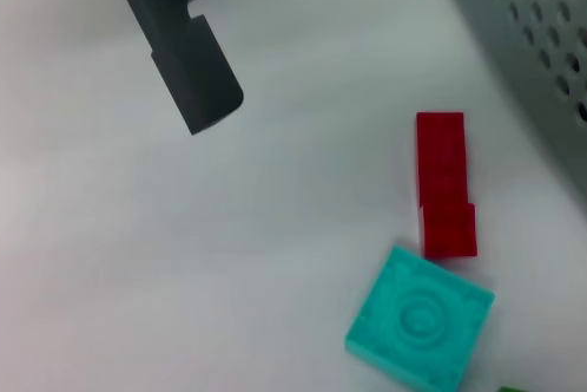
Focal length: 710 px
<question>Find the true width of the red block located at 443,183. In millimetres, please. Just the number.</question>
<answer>15</answer>
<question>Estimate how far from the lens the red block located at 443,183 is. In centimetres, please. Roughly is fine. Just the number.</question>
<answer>22</answer>
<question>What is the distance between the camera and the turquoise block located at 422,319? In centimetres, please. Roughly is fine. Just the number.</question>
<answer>20</answer>
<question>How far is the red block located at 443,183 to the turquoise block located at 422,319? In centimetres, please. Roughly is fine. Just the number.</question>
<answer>4</answer>
